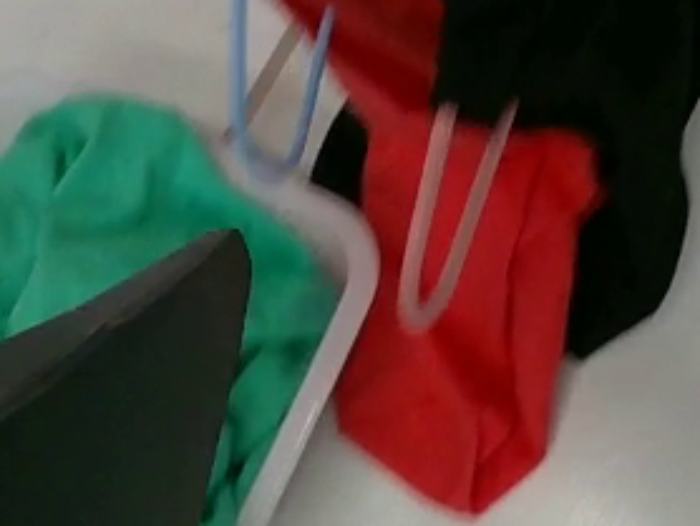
depth at pixel x=273, y=439 ... 466 millimetres
pixel x=159, y=522 or pixel x=507, y=212 farther away ... pixel x=507, y=212
measured depth of pixel x=331, y=39 ... 306 millimetres
direct distance pixel x=159, y=522–pixel x=562, y=335 ... 373 millimetres
pixel x=562, y=335 range from camera ... 474 millimetres
pixel x=285, y=351 observed depth ... 497 millimetres
